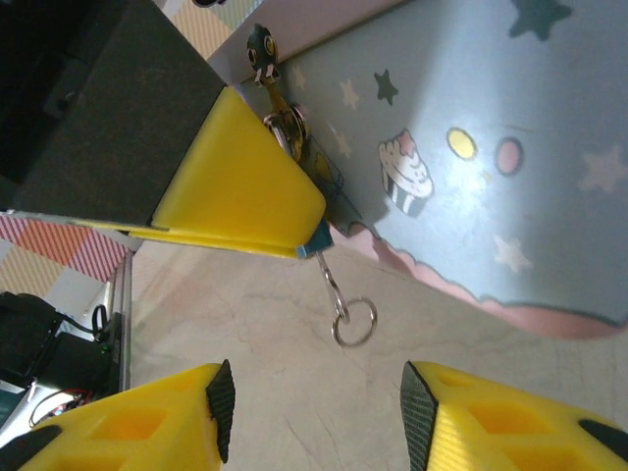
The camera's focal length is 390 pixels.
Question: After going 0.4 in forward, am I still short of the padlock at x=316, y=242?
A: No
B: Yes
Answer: B

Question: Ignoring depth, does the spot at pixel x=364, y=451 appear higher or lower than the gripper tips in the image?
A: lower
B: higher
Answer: A

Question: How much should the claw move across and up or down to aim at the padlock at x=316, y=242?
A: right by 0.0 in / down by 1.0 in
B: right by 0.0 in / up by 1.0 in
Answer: B

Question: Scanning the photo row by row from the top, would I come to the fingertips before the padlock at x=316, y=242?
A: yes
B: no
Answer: B

